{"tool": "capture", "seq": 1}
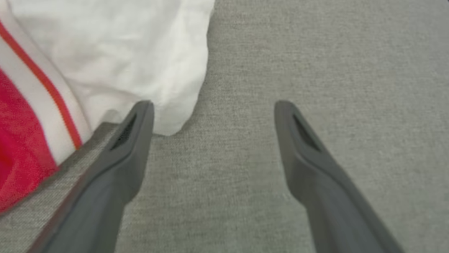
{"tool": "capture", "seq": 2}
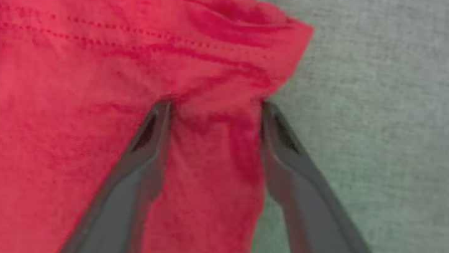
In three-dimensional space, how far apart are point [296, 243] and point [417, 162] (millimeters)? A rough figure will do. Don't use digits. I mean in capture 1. Ninety-four millimetres.
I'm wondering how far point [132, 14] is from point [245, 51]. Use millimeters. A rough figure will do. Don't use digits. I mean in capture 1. Eighty millimetres.
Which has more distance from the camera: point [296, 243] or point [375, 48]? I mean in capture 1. Point [375, 48].
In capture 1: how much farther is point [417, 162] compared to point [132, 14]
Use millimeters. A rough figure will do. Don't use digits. Sixty-two millimetres.
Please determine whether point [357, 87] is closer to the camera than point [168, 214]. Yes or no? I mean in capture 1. No.
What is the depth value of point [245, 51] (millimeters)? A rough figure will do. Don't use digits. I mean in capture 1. One hundred eighty-six millimetres.
